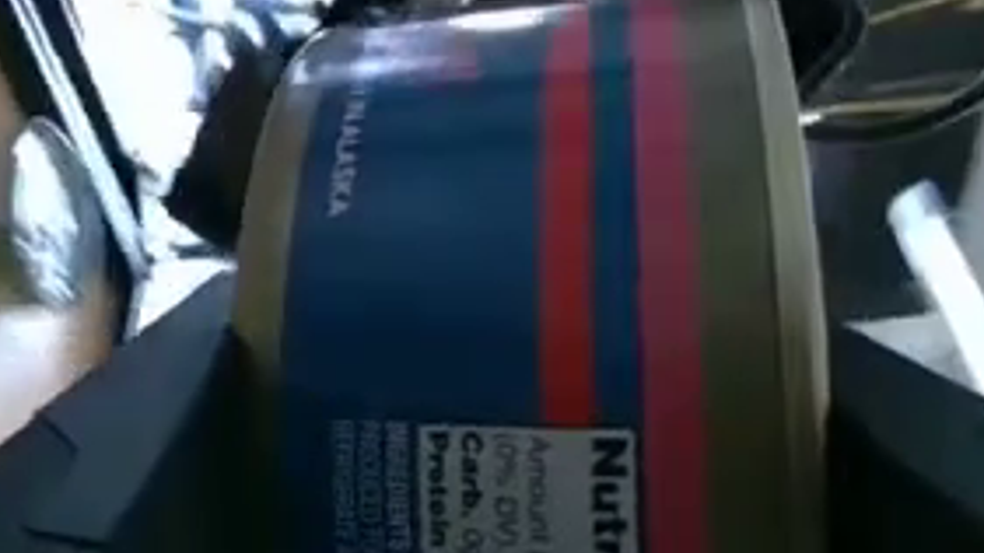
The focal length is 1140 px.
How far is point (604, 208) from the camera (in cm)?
8.5
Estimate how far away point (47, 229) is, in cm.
52.2
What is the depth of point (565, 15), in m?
0.100
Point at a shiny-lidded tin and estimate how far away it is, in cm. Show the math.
Position in the image: (530, 316)
Endpoints: (256, 386), (819, 362)
Size in pixels = sqrt((819 - 256)**2 + (386 - 362)**2) = 564 px
Actual size ~ 4.1 cm
Depth = focal length * actual size / size in pixels = 1140 * 4.1 / 564 = 8.3 cm
